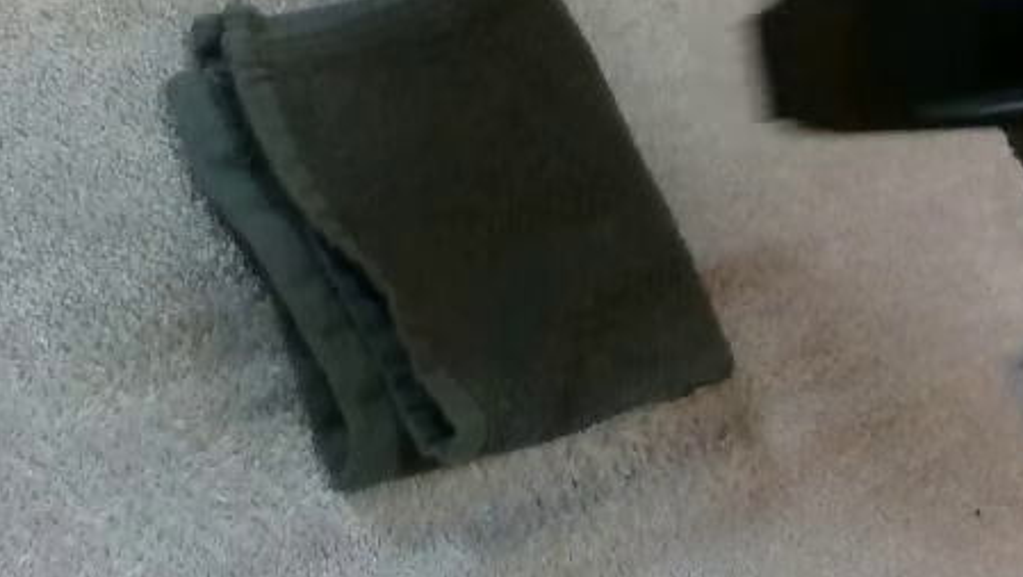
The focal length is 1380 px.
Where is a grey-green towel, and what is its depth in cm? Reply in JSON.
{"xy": [418, 158], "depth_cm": 38.5}
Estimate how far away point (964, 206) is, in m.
0.534
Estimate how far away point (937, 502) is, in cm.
46.6
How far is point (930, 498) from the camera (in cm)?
46.5
